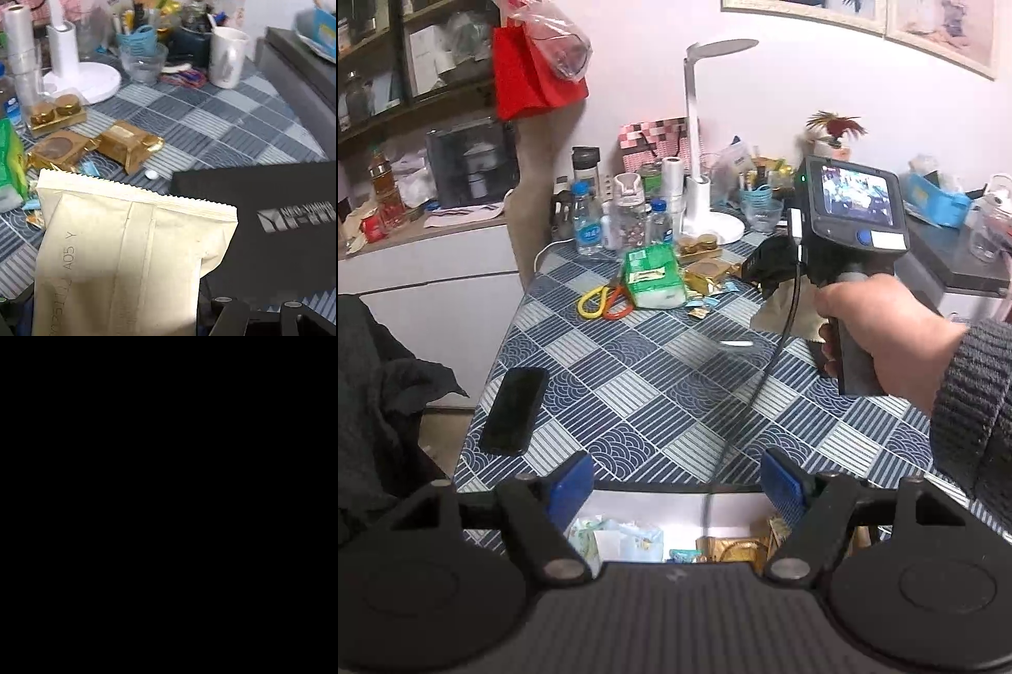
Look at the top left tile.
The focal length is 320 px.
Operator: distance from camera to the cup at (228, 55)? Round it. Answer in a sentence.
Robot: The camera's distance to the cup at (228, 55) comes out to 66 cm.
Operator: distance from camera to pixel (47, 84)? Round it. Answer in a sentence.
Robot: The camera's distance to pixel (47, 84) comes out to 62 cm.
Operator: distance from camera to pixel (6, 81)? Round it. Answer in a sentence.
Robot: The camera's distance to pixel (6, 81) comes out to 48 cm.
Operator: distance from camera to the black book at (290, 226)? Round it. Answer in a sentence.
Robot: The camera's distance to the black book at (290, 226) comes out to 41 cm.
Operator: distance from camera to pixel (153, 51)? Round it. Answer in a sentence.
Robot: The camera's distance to pixel (153, 51) comes out to 72 cm.
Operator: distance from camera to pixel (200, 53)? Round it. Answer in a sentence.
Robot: The camera's distance to pixel (200, 53) comes out to 74 cm.
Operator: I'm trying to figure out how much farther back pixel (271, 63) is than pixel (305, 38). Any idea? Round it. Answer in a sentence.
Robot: Measured from the camera, pixel (271, 63) sits behind pixel (305, 38) by 16 cm.
